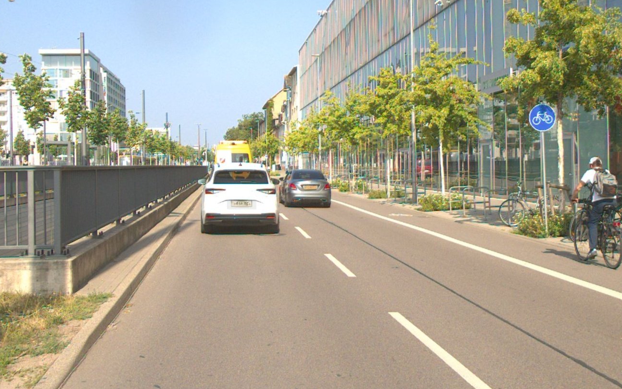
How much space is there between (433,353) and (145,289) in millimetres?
4920

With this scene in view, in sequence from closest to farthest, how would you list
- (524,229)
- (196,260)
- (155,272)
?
1. (155,272)
2. (196,260)
3. (524,229)

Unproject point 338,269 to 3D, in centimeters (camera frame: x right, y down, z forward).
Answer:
(45, 116, 1275)

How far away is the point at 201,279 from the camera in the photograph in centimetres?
1159

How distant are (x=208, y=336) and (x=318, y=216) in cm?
1898

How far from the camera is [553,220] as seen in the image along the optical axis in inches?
725

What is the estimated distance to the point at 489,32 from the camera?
33.5 metres

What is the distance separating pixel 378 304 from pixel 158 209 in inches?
477

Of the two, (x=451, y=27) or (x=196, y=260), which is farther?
(x=451, y=27)

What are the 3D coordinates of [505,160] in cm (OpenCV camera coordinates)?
(800, -134, 3213)

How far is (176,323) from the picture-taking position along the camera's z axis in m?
8.32

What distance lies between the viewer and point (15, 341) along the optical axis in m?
6.73

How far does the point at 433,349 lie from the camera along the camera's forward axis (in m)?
7.13

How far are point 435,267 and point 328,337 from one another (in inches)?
228

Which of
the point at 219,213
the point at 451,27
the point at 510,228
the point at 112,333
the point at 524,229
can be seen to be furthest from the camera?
the point at 451,27

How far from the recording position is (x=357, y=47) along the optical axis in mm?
65435

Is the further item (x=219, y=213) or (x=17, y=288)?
(x=219, y=213)

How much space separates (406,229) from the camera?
2119 cm

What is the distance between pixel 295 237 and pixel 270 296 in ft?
27.5

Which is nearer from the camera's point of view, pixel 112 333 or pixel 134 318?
pixel 112 333

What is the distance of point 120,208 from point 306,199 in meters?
15.7

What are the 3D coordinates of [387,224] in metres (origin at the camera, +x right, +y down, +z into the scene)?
(2.26, 0.84, 23.16)

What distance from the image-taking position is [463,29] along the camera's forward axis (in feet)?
121
